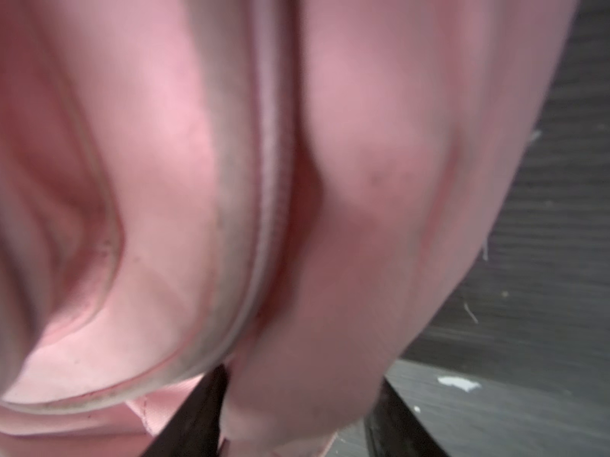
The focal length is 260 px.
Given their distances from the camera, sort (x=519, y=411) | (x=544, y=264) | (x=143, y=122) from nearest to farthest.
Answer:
1. (x=143, y=122)
2. (x=544, y=264)
3. (x=519, y=411)

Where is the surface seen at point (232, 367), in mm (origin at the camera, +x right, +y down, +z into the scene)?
(-20, 36, 69)

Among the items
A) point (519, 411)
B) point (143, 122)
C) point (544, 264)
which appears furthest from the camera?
point (519, 411)

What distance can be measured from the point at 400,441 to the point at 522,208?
63 mm

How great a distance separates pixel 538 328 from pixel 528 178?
44 millimetres

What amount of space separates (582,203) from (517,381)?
59mm

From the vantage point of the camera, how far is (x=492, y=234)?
73 mm

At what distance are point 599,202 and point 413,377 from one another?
0.254ft

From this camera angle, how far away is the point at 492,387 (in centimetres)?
9.2

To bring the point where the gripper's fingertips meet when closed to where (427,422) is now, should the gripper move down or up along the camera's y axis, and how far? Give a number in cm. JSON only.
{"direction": "down", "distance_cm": 2.5}

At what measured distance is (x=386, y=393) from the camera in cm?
7.6

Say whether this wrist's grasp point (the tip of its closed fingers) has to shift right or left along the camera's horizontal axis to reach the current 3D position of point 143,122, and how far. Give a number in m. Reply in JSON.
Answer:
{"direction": "left", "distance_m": 0.026}

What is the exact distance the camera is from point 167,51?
4.3 centimetres

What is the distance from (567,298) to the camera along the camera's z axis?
0.073 m

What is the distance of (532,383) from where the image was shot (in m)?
0.086

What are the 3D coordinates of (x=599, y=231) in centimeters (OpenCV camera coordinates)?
(7.2, 0.1, 6.5)

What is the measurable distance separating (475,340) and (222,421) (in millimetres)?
83

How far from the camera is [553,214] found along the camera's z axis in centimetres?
6.7

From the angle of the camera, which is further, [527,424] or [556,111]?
[527,424]

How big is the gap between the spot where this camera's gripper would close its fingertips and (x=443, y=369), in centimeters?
5.5

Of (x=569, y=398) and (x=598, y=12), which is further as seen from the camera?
(x=569, y=398)

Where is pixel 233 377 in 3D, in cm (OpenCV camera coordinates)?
(-1.9, 3.6, 6.6)

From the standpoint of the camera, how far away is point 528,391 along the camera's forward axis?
8.8 cm

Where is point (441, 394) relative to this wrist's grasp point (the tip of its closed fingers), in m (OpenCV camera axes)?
(0.057, 0.009, 0.007)

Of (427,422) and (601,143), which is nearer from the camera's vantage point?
(601,143)

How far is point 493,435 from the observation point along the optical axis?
0.100 m
